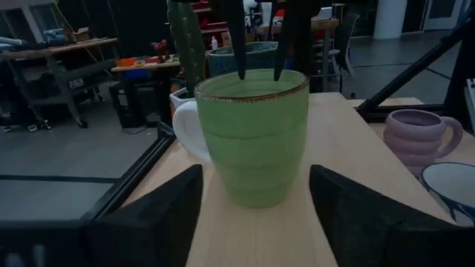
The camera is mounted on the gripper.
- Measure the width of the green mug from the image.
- 8.0 centimetres
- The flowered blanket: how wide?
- I can't tell, because I don't see any flowered blanket.
